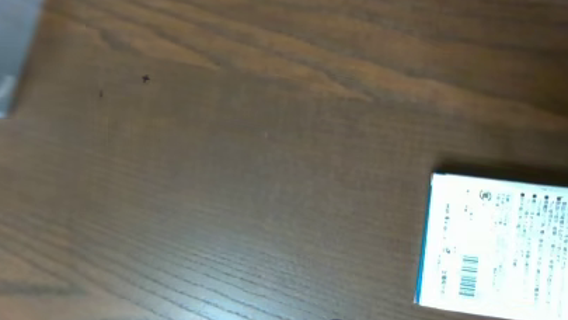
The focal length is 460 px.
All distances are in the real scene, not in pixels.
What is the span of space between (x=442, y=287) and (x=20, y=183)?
0.315 meters

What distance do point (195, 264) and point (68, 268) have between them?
10.3 centimetres

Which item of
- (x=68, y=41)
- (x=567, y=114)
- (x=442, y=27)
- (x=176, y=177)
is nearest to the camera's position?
(x=567, y=114)

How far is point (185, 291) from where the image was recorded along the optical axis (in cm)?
30.9

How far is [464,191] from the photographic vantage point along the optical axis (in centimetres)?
25.9

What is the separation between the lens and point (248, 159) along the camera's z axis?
311 millimetres

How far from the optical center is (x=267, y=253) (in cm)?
30.1

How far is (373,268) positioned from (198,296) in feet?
0.394

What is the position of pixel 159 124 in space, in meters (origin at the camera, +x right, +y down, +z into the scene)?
(-0.091, -0.026, 0.327)

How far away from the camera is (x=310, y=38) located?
0.312 m

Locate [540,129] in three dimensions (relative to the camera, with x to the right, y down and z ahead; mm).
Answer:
(151, -17, 276)

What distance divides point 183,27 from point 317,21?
0.320 feet

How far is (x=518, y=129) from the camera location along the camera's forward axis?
279mm

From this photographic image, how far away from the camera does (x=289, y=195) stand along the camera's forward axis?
302 mm

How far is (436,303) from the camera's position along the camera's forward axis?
0.256 m

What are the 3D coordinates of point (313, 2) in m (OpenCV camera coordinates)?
(0.019, -0.106, 0.315)

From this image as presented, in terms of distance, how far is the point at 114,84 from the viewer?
339 millimetres

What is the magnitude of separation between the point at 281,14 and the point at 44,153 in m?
0.208

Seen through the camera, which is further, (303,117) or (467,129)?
(303,117)

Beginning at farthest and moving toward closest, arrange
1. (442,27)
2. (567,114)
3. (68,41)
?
(68,41)
(442,27)
(567,114)

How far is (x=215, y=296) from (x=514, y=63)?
240 mm

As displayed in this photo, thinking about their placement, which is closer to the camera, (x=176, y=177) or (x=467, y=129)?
(x=467, y=129)

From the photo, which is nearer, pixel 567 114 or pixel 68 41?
pixel 567 114
